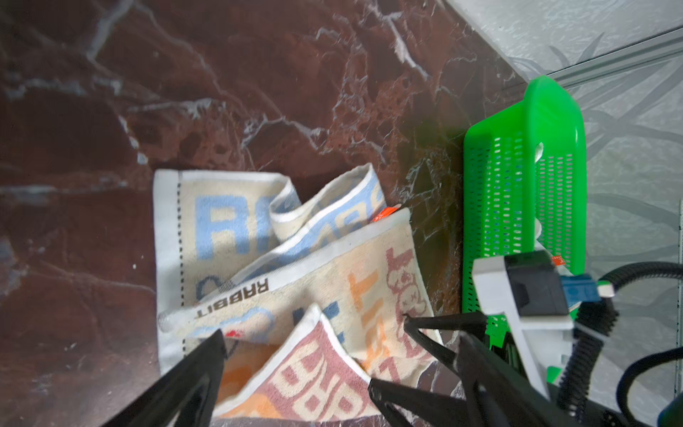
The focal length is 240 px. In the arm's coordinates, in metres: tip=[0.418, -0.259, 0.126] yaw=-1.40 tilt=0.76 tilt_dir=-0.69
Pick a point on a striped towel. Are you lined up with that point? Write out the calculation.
Striped towel: pixel (313, 265)
Spot straight below the gripper: (261, 291)
Error right in the image ≈ 0.044 m
Error up in the image ≈ 0.011 m
Image right, in the arm's axes = (cos(yaw), sin(yaw)) = (cos(-1.40), sin(-1.40)) = (0.170, -0.985)
Image up, in the arm's axes = (-sin(yaw), cos(yaw)) = (0.985, 0.170)
Move = error right × image right + error up × image up = 0.044 × (0.170, -0.985) + 0.011 × (0.985, 0.170) = (0.018, -0.041) m
Goal = tip + move = (0.418, -0.259) + (0.018, -0.041) = (0.436, -0.300) m
Length of the move = √(0.018² + (-0.041)²) = 0.045 m
Lined up (within 0.02 m)? 0.045 ≥ 0.02, so no
